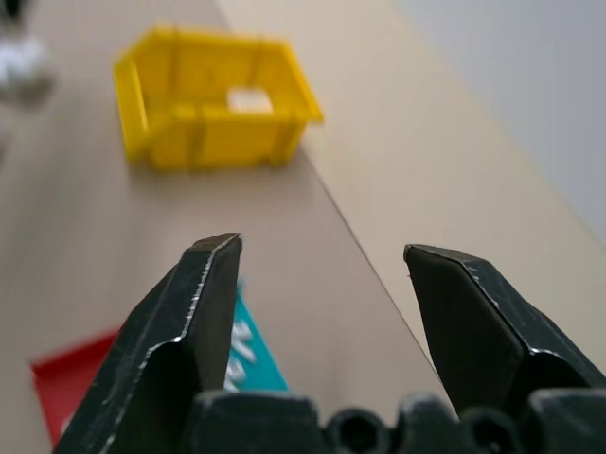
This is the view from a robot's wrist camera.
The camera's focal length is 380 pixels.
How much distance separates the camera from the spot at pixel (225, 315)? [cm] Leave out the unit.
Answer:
7.6
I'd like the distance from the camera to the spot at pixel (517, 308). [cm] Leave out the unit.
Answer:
6.4
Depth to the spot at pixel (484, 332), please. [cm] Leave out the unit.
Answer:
6.6
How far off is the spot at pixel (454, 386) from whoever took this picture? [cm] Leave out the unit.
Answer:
7.6
